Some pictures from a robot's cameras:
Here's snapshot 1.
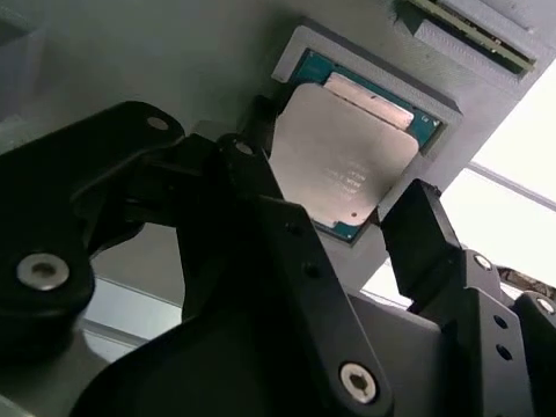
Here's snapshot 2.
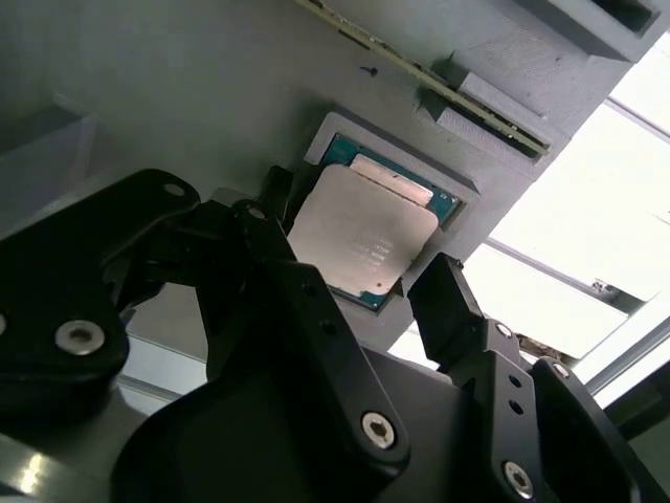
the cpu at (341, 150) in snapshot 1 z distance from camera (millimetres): 140
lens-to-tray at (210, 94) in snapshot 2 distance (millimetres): 133
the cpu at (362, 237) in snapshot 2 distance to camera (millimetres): 141
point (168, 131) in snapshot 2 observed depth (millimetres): 140
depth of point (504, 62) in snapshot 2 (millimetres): 124
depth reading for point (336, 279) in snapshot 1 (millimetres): 82
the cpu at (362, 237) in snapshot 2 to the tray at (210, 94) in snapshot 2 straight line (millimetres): 68
